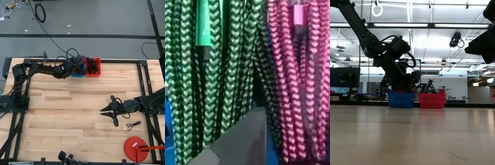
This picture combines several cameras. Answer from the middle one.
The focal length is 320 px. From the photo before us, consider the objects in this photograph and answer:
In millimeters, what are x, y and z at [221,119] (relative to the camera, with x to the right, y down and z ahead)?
(-8, 12, 104)

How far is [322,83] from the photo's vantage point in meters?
0.10

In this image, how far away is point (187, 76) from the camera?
104 mm

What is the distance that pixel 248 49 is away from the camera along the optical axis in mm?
105

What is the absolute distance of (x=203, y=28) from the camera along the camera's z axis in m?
0.10

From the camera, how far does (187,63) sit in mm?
104

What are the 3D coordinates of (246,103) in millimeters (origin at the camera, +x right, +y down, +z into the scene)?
(0, 7, 107)

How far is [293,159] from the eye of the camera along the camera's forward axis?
101 millimetres

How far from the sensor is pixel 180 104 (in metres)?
0.11

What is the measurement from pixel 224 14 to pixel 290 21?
0.02 metres

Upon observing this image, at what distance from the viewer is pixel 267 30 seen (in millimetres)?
107

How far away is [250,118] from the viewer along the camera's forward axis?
3.77 inches

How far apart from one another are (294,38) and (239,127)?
3.6cm

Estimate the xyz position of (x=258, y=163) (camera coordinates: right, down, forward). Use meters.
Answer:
(0.003, 0.022, 0.088)

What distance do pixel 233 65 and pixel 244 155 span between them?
3.7 cm
